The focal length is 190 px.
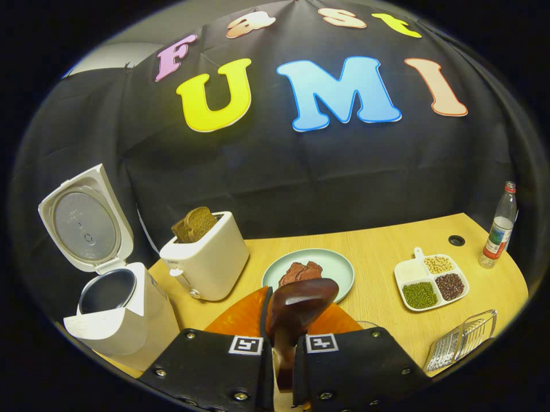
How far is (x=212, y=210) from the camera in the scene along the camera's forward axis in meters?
0.66

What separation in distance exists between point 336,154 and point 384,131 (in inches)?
7.02

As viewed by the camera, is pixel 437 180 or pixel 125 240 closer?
pixel 125 240

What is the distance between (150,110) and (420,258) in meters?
1.05

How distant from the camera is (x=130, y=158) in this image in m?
0.63

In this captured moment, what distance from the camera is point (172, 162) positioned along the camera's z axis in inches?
24.28

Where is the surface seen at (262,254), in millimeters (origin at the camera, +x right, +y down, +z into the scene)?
(-37, 166, 531)

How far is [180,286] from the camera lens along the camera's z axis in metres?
0.43

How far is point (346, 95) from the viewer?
429mm

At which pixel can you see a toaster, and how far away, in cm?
(205, 257), 34.8 cm

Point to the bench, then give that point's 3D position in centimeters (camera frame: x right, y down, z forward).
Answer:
(372,246), at (25.7, 12.3, 43.0)

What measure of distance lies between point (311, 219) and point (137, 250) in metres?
0.78

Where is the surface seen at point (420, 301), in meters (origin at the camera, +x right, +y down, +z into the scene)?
(0.265, 0.198, 0.212)

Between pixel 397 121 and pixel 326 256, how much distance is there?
500 millimetres

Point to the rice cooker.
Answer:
(114,309)

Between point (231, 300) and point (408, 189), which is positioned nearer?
point (231, 300)

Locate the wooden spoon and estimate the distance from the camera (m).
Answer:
[297,304], 0.069 m

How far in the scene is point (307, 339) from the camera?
6.4 cm

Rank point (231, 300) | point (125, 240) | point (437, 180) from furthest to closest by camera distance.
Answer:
point (437, 180), point (231, 300), point (125, 240)

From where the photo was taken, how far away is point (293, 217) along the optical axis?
23.74 inches

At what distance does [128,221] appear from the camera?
619 mm
